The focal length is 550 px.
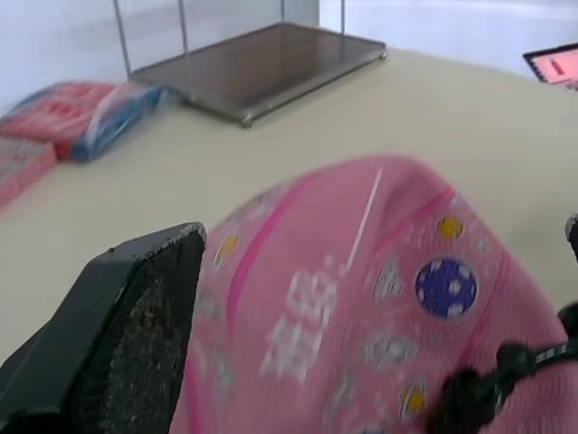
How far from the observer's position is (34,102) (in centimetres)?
55.1

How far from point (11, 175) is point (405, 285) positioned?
37.1 cm

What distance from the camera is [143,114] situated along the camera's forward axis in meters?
0.576

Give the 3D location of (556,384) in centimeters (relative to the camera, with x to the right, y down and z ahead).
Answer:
(9.9, 6.2, 19.8)

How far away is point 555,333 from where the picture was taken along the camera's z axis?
20.9cm

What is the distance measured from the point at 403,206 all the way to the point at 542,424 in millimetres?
91

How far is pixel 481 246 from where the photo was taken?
0.214 metres

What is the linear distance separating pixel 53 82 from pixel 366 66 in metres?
0.383

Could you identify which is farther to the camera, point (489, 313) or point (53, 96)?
point (53, 96)

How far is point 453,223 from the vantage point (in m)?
0.213

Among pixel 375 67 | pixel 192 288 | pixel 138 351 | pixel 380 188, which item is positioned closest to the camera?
pixel 138 351

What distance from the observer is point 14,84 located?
61.8 centimetres

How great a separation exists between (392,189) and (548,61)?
92.6cm

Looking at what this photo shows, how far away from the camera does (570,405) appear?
0.633ft

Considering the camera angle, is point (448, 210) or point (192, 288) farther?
point (448, 210)

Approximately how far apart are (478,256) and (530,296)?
2.6 centimetres

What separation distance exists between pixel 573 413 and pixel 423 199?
93mm

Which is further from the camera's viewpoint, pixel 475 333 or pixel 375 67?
pixel 375 67

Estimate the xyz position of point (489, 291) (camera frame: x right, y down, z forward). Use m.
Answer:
(0.079, 0.029, 0.211)

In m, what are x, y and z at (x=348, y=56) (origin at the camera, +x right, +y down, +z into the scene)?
(0.078, -0.209, 0.706)

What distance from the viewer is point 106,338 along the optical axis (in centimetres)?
6.6

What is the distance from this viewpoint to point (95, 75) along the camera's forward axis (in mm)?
681

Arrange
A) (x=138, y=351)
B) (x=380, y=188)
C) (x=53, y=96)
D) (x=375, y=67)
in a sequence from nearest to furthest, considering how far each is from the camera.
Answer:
(x=138, y=351), (x=380, y=188), (x=53, y=96), (x=375, y=67)
